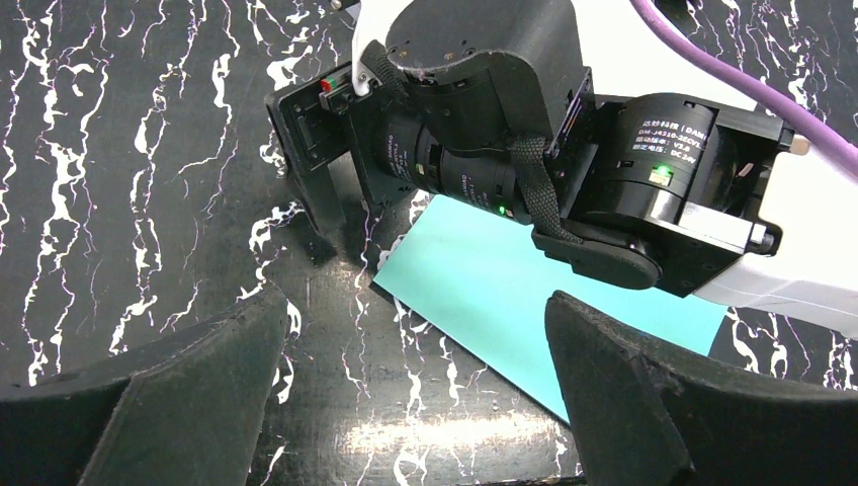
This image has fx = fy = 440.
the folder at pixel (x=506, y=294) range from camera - 397mm
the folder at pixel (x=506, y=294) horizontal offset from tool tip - 80mm to the right
